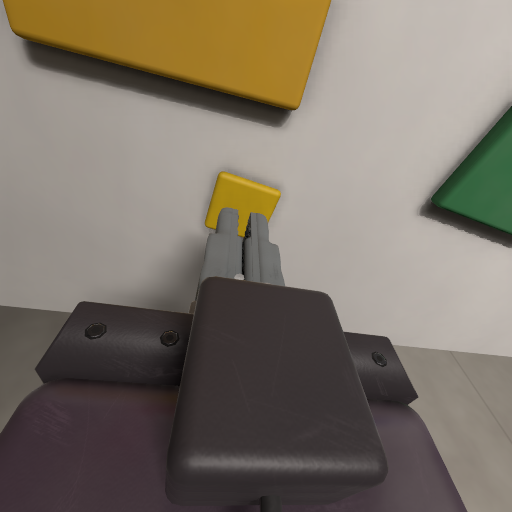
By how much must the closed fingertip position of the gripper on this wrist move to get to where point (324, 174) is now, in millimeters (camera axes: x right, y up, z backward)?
(62, 45, -33)

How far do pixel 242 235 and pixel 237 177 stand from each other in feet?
0.164

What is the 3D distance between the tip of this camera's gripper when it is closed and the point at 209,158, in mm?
62

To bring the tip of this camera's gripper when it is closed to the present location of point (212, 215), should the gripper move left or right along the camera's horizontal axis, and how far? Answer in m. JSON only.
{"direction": "left", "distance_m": 0.024}

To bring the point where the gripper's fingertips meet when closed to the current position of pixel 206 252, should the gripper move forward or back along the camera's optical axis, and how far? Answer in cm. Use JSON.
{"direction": "back", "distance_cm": 4.6}

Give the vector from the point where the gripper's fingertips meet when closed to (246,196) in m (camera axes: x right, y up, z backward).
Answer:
(0.003, 0.029, -0.033)

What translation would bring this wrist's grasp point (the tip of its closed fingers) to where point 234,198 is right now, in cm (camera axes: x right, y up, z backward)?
(-0.6, 2.7, -3.4)

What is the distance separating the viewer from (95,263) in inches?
9.33

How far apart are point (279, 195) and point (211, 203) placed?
0.053 meters

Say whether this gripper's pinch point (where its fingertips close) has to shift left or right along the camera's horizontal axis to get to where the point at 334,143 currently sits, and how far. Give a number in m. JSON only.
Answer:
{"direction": "right", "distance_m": 0.065}

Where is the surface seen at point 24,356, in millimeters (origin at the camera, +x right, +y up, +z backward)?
(-716, -311, -779)

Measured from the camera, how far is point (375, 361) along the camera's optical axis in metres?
0.075

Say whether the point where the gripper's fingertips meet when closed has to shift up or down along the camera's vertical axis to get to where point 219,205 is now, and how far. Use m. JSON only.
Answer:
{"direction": "up", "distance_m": 0.023}

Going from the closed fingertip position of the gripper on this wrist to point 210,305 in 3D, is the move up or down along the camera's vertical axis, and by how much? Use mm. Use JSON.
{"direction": "down", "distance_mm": 26}

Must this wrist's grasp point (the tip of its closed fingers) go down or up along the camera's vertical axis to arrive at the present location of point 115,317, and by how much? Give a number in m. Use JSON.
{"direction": "down", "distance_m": 0.033}

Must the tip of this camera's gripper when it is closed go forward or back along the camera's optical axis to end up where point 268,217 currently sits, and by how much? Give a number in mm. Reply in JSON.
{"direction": "forward", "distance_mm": 46}

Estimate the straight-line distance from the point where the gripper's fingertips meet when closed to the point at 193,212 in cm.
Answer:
6.7

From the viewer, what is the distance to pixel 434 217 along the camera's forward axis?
0.718 feet

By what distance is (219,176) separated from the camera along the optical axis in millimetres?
181
